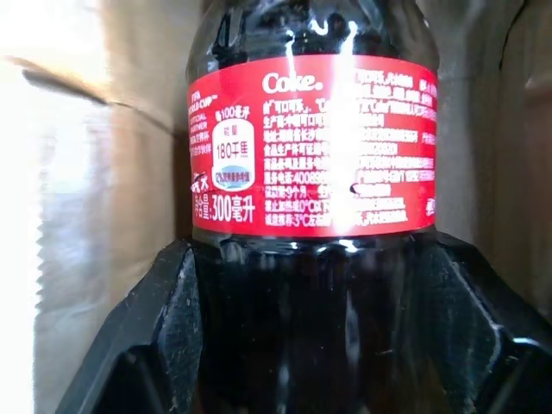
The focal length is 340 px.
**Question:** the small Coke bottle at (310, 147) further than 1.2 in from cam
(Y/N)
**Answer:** Y

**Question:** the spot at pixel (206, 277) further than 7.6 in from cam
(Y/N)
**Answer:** N

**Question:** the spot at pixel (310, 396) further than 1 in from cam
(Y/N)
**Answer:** Y

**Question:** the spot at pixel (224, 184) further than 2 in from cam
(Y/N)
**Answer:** Y

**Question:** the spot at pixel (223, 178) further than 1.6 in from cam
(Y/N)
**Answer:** Y

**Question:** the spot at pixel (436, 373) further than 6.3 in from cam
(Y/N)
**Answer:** N

